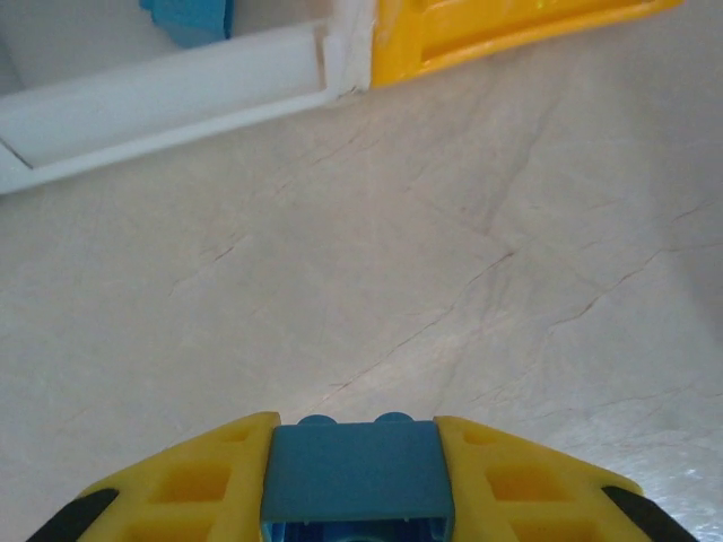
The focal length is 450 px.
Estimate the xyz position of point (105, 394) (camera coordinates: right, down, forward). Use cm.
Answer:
(-10.3, 5.1, 18.2)

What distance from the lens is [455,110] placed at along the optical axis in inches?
7.16

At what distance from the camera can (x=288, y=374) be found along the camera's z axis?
0.196m

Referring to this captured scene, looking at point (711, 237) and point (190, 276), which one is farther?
point (711, 237)

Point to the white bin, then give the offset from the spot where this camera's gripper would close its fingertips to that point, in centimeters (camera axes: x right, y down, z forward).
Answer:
[170,96], offset (-5.2, -8.4, 3.0)

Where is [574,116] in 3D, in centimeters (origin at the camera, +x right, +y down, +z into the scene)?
(9.6, -6.8, 19.3)

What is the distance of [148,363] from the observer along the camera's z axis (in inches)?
7.18

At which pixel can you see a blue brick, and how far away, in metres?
(356,457), 0.078 metres

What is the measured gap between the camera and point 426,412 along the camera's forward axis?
8.46 inches

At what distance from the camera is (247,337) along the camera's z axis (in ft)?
0.617

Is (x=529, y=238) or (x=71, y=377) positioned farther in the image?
(x=529, y=238)

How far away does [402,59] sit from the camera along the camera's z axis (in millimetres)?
135

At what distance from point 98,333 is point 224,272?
55 millimetres

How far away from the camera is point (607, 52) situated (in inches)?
7.42

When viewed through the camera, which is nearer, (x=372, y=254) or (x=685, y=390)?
(x=372, y=254)

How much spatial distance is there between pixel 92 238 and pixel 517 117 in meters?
0.178

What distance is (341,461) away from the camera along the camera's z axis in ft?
0.253

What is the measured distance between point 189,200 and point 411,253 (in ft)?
0.307

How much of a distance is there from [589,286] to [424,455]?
0.573ft
